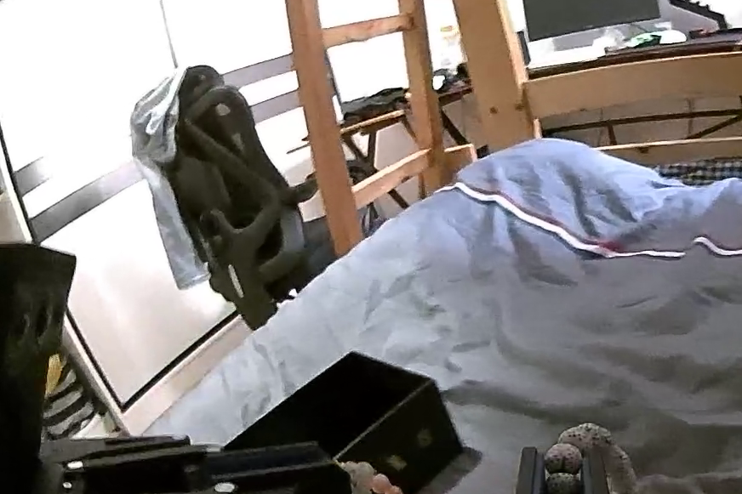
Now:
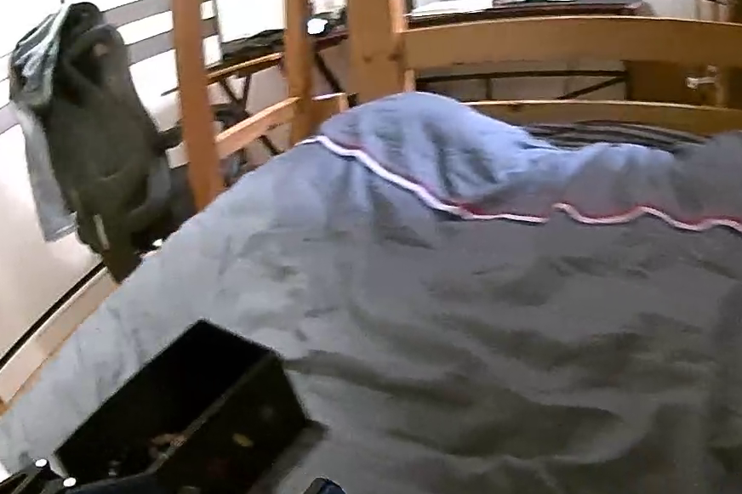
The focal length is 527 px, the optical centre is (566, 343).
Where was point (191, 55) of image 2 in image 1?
[321, 112]
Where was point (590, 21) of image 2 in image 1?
[701, 60]
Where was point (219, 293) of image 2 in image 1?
[367, 331]
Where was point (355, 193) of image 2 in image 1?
[497, 235]
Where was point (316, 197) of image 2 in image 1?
[459, 240]
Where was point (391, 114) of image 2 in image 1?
[525, 160]
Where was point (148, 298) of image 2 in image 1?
[293, 334]
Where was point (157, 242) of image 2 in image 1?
[292, 292]
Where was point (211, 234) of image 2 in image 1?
[356, 276]
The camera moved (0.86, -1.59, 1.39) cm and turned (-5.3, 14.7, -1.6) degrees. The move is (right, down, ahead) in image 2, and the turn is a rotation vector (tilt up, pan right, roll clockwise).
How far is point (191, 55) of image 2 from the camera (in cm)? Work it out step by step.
Match in image 1: (321, 112)
Lens distortion: too large to triangulate
Depth ≈ 49.5 cm
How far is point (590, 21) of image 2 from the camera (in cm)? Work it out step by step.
Match in image 1: (701, 60)
Lens distortion: too large to triangulate
Depth ≈ 68.3 cm
